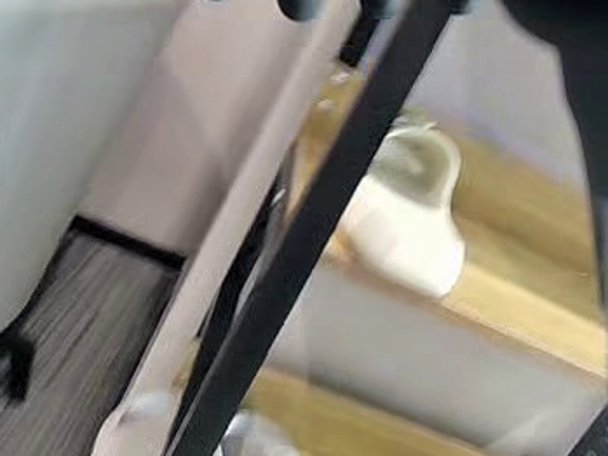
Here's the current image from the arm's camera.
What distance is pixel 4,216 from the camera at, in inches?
25.1
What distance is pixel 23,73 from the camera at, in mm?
516
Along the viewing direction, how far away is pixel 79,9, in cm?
50.9
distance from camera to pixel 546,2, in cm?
6.2
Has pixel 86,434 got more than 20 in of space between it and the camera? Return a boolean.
true
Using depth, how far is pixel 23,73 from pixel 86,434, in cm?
61.9
